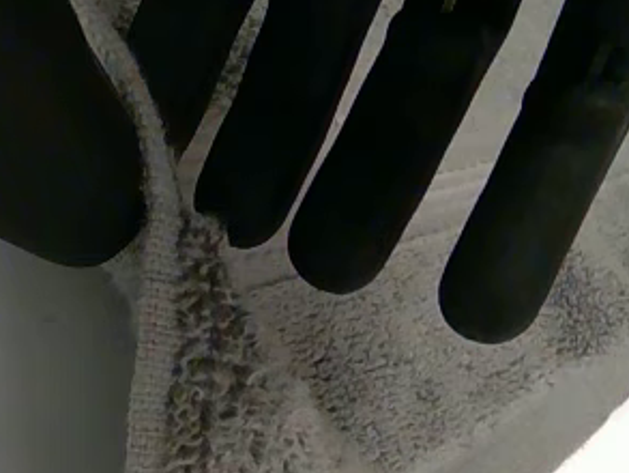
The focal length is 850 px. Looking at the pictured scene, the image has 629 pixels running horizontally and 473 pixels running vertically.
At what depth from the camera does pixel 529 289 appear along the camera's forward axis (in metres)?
0.122

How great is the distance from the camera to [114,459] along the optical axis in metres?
0.142

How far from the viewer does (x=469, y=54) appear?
13.1 centimetres

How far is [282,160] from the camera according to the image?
0.134m

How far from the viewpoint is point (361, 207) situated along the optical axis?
130 mm

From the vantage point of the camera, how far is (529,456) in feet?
0.702

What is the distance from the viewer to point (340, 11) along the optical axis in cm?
13.3

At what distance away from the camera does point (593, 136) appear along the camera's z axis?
12.2cm

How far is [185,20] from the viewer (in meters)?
0.131

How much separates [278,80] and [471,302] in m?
0.045

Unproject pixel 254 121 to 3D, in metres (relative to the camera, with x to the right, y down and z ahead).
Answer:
(-0.010, -0.018, 0.133)

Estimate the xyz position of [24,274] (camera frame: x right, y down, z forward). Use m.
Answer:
(-0.053, 0.007, 0.150)

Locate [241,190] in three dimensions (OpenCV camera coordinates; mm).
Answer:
(-12, -7, 133)
